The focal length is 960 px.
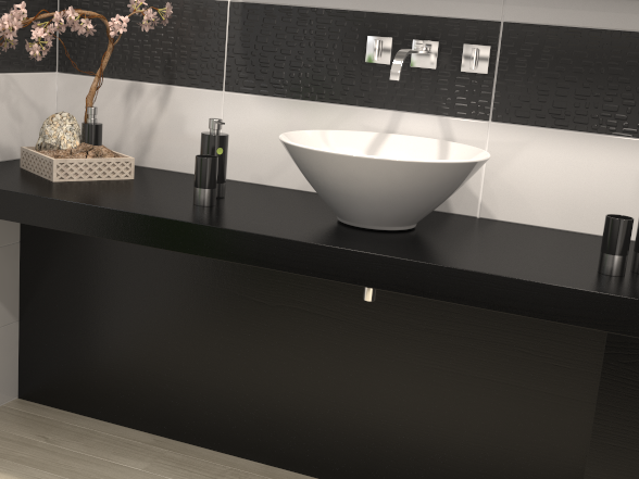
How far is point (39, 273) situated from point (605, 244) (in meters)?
1.89

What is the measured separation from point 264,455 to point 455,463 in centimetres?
62

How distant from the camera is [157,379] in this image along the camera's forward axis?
3118 millimetres

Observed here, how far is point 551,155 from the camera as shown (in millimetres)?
2700

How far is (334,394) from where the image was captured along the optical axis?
2.88 m

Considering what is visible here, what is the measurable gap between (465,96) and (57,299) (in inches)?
59.2

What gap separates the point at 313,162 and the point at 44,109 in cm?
128

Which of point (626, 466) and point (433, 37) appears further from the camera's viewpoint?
point (433, 37)

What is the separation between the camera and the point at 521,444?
268 cm

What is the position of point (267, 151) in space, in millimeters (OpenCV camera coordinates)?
(-163, -277, 3034)

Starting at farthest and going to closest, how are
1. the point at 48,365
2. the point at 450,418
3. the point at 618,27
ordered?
the point at 48,365
the point at 450,418
the point at 618,27

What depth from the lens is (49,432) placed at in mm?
3110

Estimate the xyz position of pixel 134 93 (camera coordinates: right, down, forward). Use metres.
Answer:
(-0.61, -0.48, 3.18)

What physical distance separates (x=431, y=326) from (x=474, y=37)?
0.82 m

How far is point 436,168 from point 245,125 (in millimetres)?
909

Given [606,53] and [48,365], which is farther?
[48,365]

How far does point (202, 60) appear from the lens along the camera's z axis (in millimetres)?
3066

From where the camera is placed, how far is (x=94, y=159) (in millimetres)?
2873

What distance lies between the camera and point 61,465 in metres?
2.89

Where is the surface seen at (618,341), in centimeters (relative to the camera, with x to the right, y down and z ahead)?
(64, 22, 207)

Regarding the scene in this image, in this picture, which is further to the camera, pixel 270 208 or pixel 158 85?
pixel 158 85

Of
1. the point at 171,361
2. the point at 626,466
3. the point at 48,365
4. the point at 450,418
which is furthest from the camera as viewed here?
the point at 48,365

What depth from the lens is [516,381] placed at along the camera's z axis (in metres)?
2.66
